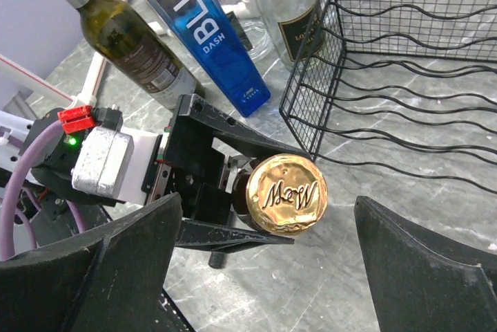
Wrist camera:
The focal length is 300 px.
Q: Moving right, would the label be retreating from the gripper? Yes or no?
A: Yes
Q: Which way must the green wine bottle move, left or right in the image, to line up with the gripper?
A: Right
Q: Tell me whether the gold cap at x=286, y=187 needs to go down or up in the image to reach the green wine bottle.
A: Up
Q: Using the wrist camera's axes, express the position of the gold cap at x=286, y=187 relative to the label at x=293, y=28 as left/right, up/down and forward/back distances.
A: Left 1.8 cm, down 19.1 cm and back 29.9 cm
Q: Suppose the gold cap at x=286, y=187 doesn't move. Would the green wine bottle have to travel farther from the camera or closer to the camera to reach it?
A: Closer
